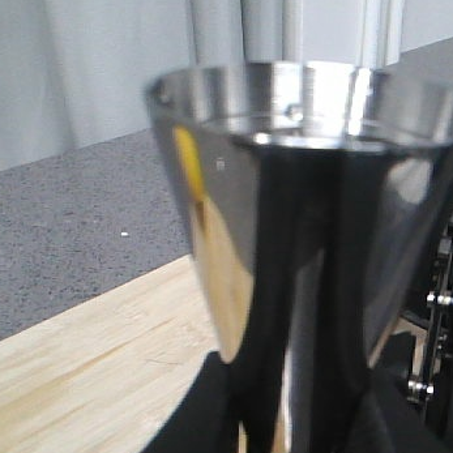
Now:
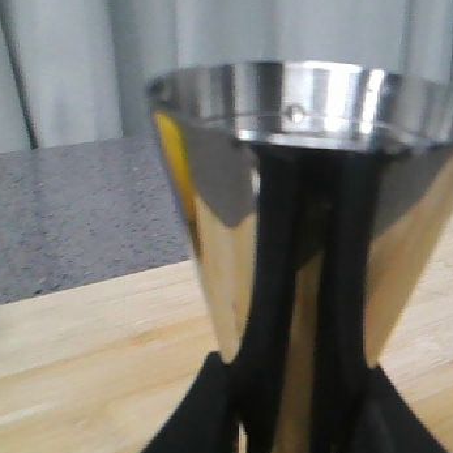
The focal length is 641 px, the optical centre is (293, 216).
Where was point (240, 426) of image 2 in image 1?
on the gripper
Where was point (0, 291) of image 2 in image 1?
out of view
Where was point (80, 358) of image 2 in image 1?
out of view
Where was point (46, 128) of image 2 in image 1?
out of view
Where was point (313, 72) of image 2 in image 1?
moved
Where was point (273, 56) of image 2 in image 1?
[56, 91]
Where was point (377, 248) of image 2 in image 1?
moved
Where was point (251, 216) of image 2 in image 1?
moved
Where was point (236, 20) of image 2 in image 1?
[6, 65]
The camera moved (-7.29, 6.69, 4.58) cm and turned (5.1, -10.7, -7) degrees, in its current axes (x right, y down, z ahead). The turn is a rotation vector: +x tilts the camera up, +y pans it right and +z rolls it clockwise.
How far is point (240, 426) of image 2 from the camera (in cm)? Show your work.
Same point in image 1: it moves with the camera, so can't triangulate
Estimated depth ≈ 8.9 cm
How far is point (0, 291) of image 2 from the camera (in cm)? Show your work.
Same point in image 1: out of view, so can't triangulate
Estimated depth ≈ 30.5 cm
